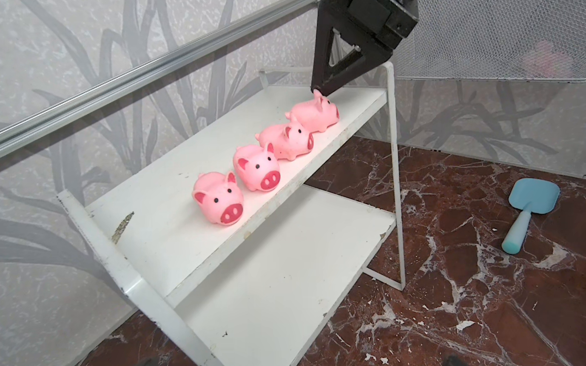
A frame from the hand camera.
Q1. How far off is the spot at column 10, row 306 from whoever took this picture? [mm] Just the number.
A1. 521

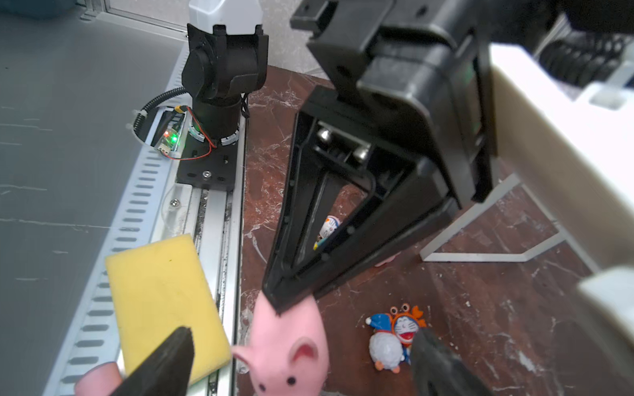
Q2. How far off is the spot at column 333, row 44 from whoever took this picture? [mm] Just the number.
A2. 84

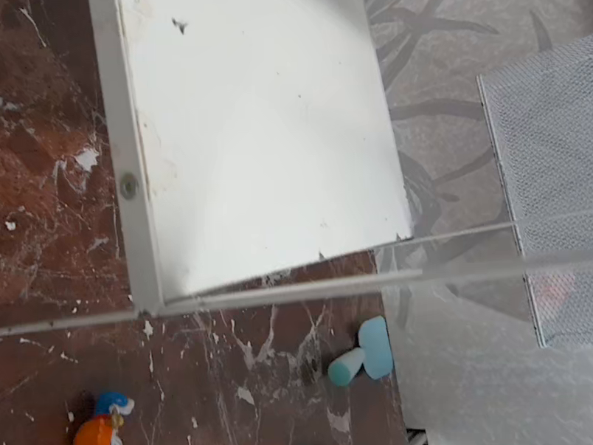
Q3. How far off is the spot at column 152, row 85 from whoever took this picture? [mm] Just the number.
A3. 157

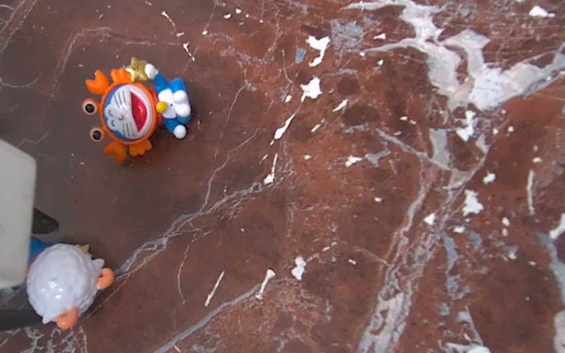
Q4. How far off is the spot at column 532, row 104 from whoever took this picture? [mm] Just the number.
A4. 201

